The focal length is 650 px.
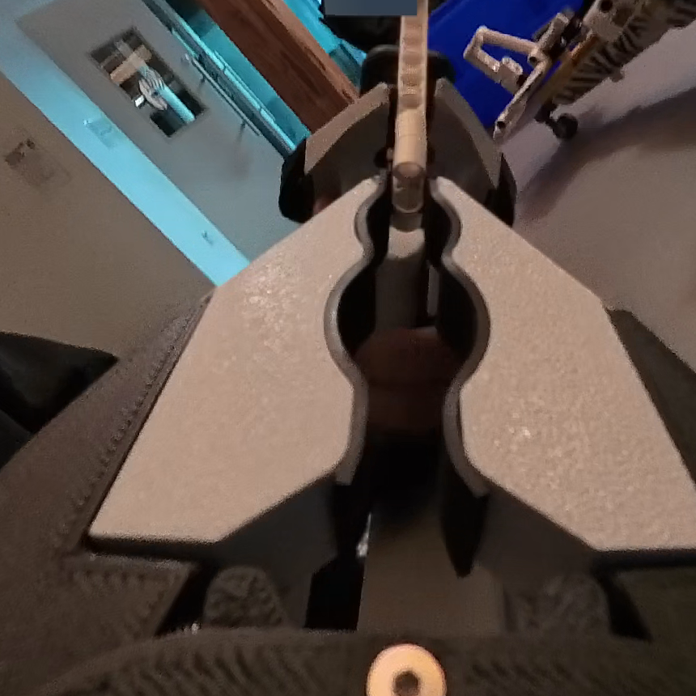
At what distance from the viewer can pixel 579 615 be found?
6.1 cm

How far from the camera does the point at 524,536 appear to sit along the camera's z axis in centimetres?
7.1

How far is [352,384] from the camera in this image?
0.275 feet

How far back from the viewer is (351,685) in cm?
5.6

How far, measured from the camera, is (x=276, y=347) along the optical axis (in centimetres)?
9.0

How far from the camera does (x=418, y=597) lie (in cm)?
22.0

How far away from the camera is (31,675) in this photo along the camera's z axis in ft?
0.205

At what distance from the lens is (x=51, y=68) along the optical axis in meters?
4.323

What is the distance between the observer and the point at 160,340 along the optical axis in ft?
0.303
